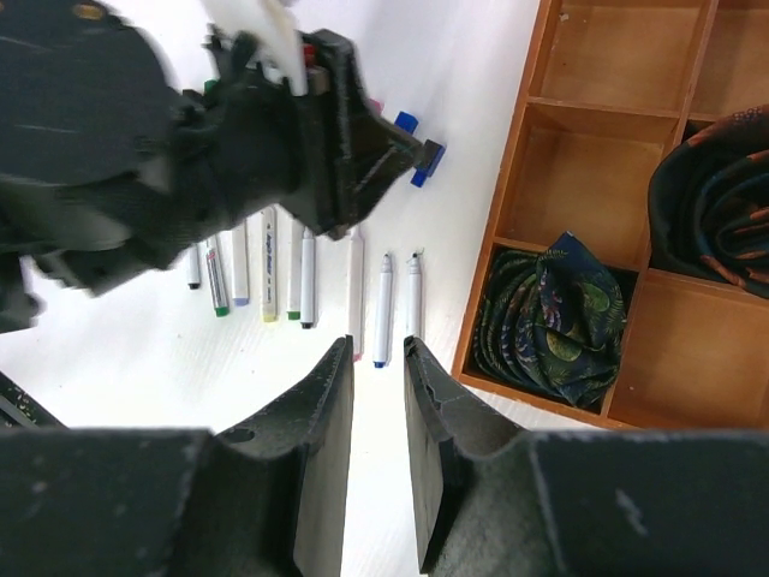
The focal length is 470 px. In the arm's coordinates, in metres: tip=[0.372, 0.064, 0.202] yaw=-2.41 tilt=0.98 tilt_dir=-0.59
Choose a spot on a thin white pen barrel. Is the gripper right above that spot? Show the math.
Thin white pen barrel: at (356, 243)
Where the gripper would land: (462, 328)
Error right in the picture ≈ -0.088 m
Error up in the picture ≈ 0.062 m
Picture right, in the arm's axes = (cos(yaw), sin(yaw)) = (cos(-2.41), sin(-2.41)) = (-0.744, -0.668)
Picture up, in the arm's axes = (-sin(yaw), cos(yaw)) = (0.668, -0.744)
Move = error right * picture right + error up * picture up = -0.088 * (-0.744, -0.668) + 0.062 * (0.668, -0.744) = (0.107, 0.013) m
New position = tip + move = (0.372, 0.064) + (0.107, 0.013) = (0.479, 0.077) m
Length of the move = sqrt(0.107^2 + 0.013^2) = 0.108 m
Lined up (within 0.02 m)? 0.108 >= 0.02, so no
